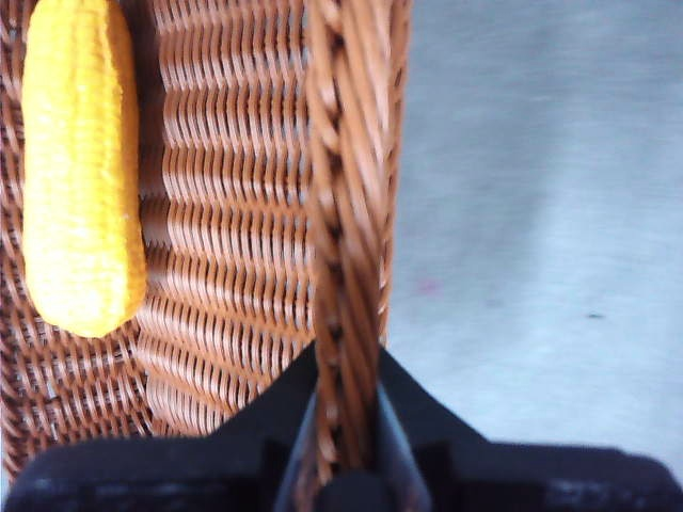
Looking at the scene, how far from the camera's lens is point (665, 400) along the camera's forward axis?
26.9 centimetres

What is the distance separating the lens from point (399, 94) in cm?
10.5

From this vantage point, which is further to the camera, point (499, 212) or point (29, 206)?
point (499, 212)

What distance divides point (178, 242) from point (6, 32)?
0.117 meters

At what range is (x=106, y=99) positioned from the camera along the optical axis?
7.53 inches

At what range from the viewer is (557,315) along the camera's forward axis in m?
0.270

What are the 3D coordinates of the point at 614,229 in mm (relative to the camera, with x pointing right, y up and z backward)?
(142, 13, -259)

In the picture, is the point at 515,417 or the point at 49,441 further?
the point at 515,417

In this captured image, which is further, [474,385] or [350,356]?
[474,385]

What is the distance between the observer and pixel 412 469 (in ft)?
0.215

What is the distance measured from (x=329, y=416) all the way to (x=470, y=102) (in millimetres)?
210

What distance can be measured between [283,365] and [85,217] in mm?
98

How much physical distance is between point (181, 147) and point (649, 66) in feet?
0.762

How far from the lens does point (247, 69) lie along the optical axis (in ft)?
0.577

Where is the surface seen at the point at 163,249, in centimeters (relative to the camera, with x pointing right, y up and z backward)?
(-8.3, 0.2, -21.5)

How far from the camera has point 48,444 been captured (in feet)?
0.737

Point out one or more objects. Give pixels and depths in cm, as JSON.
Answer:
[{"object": "basket", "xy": [236, 213], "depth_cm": 18.8}, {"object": "yellow vegetable", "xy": [80, 160], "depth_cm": 18.9}]

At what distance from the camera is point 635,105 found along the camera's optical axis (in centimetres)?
24.9
